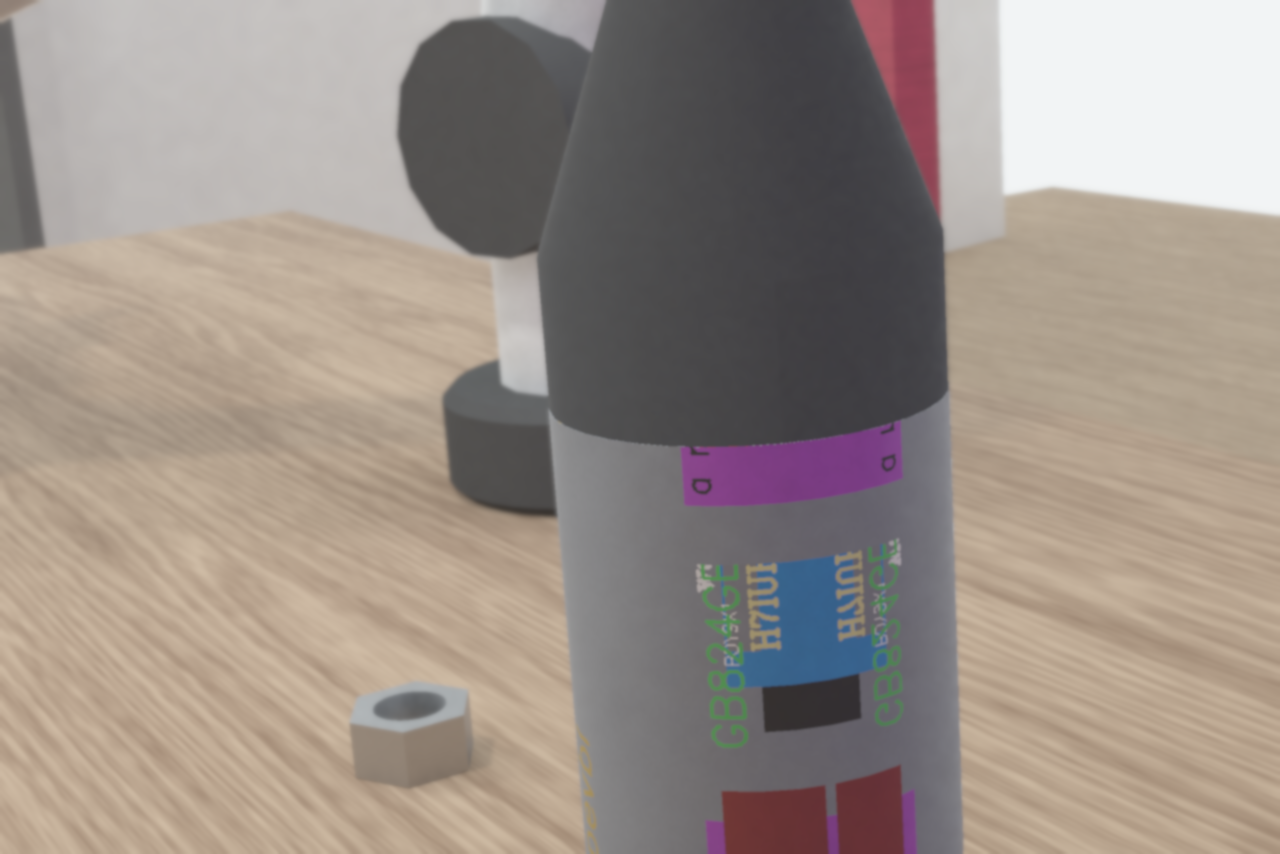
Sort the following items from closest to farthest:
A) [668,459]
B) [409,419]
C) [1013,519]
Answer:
1. [668,459]
2. [1013,519]
3. [409,419]

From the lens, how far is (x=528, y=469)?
2.059 ft

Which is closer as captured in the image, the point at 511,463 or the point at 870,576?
the point at 870,576

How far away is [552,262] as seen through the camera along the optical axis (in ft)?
0.943

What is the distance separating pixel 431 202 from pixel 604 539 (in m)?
0.361

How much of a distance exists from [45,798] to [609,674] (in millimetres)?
212

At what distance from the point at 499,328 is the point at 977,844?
296 millimetres

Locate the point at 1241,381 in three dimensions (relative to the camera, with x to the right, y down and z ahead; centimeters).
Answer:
(120.3, -9.1, 405.1)

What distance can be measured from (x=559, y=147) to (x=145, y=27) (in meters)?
3.454

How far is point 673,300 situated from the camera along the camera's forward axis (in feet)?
0.894

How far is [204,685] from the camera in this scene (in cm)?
51.7

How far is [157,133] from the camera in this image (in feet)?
12.809

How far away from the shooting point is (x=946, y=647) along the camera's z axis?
11.85 inches

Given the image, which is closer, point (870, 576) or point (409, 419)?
point (870, 576)

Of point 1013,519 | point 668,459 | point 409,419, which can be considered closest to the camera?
point 668,459

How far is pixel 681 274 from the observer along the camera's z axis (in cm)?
27.1

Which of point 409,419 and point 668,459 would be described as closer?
point 668,459

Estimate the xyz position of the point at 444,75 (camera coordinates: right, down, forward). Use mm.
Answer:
(-60, -107, 618)

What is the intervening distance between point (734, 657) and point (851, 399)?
0.131 feet

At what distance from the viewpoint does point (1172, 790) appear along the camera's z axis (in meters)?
0.422

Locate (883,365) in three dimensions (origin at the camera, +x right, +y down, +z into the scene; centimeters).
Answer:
(3.4, -0.8, 27.9)

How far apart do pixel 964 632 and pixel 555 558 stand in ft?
0.440

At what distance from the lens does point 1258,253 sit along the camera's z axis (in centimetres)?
527.3
